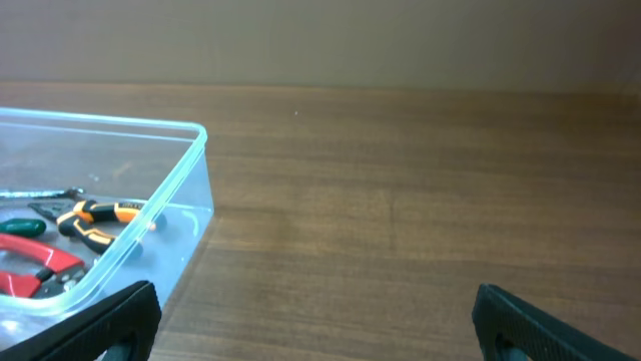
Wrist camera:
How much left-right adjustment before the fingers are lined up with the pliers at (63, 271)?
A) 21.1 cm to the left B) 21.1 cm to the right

A

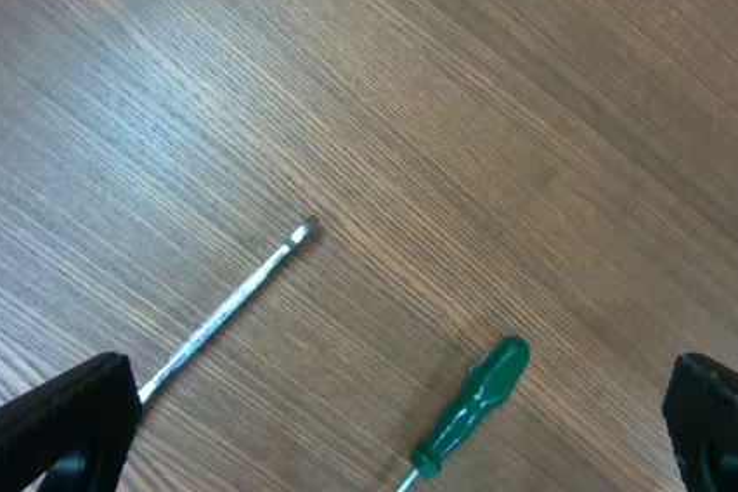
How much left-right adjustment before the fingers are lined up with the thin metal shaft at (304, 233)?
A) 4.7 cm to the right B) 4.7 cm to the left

B

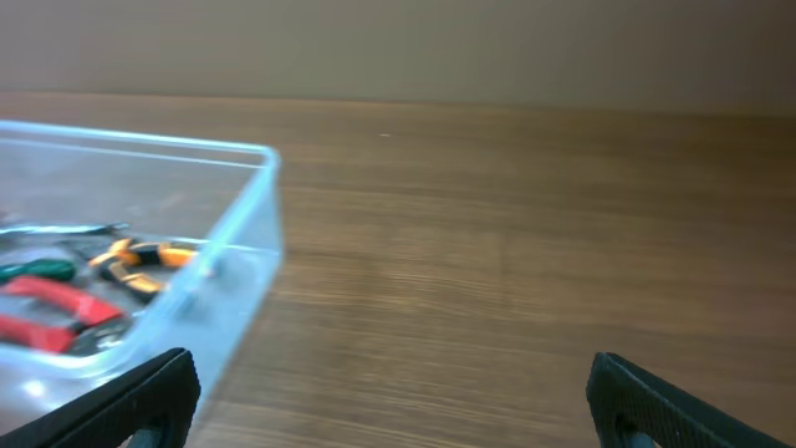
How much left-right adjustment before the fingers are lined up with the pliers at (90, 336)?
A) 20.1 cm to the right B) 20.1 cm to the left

B

